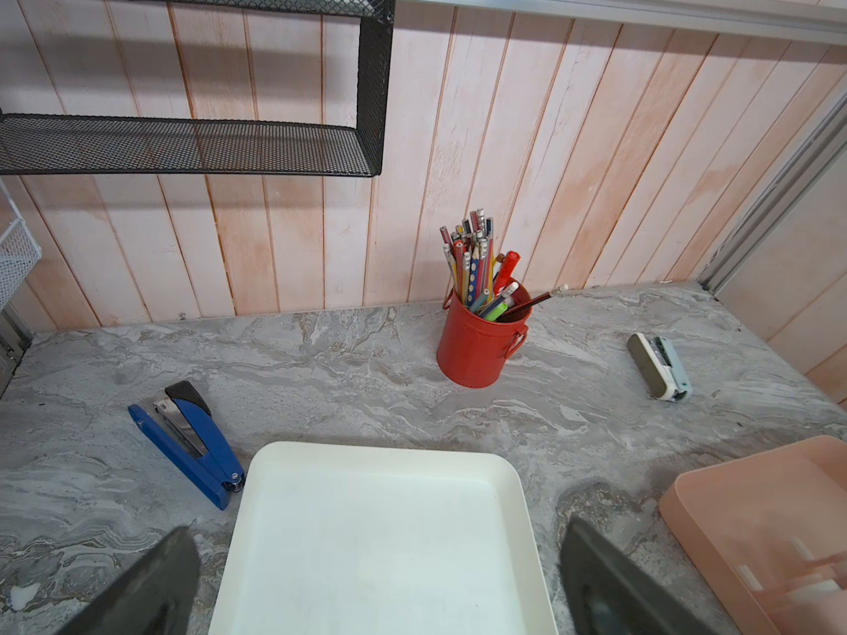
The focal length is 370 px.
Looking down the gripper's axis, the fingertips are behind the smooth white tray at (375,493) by 0.21 m.
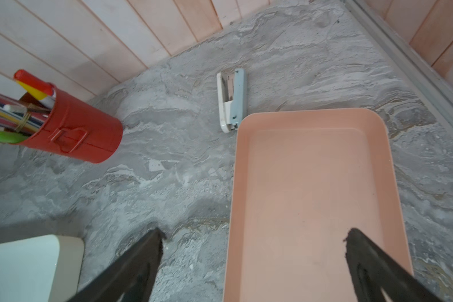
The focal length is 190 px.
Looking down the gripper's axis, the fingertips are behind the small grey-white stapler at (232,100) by 0.24 m.
